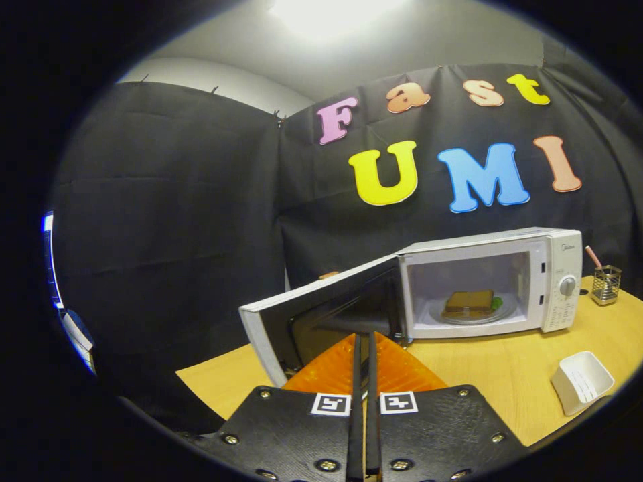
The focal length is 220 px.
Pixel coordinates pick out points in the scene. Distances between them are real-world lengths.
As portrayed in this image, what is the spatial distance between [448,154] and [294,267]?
3.180 feet

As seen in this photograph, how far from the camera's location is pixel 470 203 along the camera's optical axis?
0.69m

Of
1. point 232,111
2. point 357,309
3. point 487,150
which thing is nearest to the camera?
point 357,309

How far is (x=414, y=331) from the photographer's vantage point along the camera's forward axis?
1.416 ft

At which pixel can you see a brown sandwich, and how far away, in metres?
(469, 302), 0.409 metres

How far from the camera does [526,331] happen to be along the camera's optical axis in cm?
27.6

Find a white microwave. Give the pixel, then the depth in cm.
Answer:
[553, 268], 22.0 cm

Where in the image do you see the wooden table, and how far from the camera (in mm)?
(480, 382), 208 mm

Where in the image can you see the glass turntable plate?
[447, 317]

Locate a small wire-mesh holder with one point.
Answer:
[606, 284]

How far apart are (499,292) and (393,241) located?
0.50m

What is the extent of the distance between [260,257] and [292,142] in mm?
780

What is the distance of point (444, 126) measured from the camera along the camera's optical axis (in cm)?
72.6

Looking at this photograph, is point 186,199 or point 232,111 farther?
point 232,111

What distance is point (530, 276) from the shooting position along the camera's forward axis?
269mm

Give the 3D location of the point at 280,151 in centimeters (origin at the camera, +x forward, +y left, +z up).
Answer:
(124.4, 27.8, 62.7)

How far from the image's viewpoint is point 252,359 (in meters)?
0.46

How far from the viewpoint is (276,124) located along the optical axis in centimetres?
126.5

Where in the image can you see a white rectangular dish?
(581, 382)

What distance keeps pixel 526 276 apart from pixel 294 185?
1124mm

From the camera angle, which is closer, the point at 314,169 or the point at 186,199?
the point at 186,199

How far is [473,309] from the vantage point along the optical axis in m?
0.38

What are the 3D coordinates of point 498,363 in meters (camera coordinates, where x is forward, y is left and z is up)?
(0.233, -0.300, -0.256)
